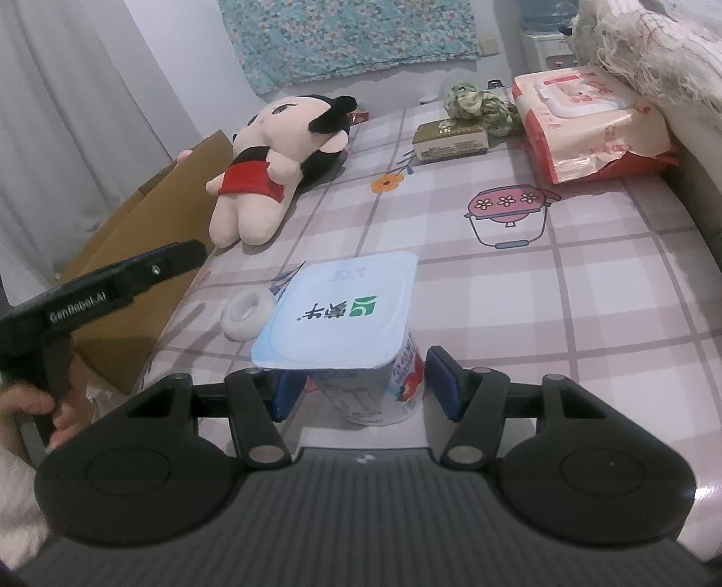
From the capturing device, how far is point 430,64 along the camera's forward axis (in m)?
1.373

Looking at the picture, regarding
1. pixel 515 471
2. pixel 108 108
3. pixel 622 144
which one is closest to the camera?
pixel 515 471

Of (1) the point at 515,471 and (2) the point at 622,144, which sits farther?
(2) the point at 622,144

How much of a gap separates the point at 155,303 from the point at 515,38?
1.745m

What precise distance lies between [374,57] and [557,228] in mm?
1635

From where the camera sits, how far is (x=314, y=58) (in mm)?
1440

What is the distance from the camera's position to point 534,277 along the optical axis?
7.68 inches

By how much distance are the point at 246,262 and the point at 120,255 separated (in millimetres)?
136

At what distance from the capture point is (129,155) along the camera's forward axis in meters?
1.344

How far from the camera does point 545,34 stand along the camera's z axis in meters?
0.952

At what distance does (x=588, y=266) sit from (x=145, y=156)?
1.969 metres

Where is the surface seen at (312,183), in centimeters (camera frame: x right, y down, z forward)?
(-7.3, -13.8, 40.7)

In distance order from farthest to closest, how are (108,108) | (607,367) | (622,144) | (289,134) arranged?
1. (108,108)
2. (289,134)
3. (622,144)
4. (607,367)

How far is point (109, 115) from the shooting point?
1.190 m

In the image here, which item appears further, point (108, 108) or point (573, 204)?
point (108, 108)

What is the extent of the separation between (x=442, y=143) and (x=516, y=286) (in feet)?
0.615

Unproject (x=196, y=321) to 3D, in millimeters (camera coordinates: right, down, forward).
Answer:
(-169, 28, 297)

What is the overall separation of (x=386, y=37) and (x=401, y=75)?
0.729 ft

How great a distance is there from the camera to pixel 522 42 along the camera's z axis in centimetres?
112.2

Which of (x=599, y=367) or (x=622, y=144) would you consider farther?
(x=622, y=144)

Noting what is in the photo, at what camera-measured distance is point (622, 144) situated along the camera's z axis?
182 mm

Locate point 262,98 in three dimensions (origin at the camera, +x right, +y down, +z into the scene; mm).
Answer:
(-633, -1146, 1684)

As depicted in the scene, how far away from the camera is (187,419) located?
6.6cm
